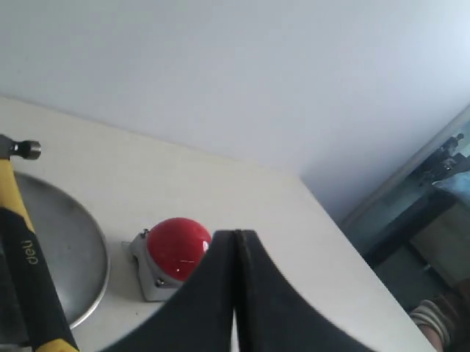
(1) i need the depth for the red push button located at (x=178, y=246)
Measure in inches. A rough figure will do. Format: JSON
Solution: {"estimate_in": 16}
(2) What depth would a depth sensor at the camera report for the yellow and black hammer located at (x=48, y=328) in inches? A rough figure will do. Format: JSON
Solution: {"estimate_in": 11}
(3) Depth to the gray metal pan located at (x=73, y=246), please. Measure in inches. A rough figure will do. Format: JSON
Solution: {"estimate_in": 16}
